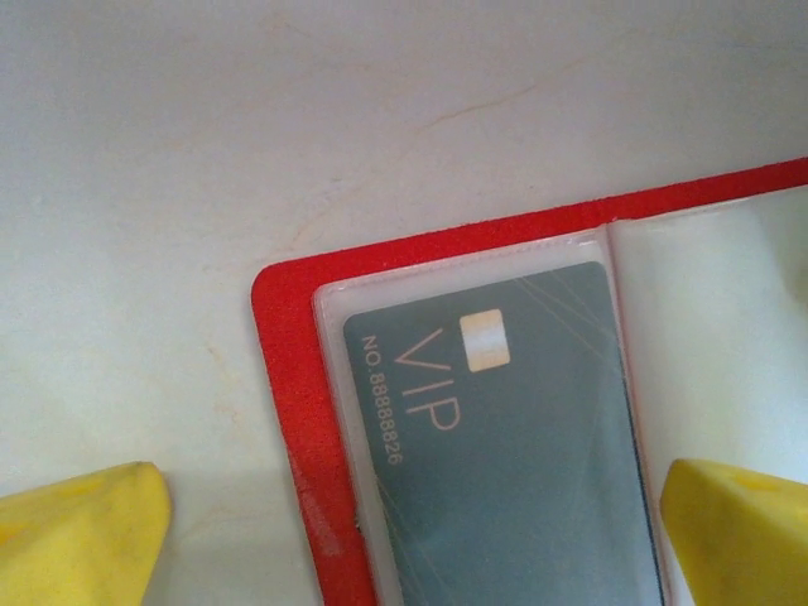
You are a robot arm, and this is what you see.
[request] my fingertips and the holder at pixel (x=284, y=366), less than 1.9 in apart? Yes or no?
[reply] yes
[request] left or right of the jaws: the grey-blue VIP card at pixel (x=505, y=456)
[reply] right
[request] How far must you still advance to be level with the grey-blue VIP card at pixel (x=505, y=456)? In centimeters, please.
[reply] 1.0 cm
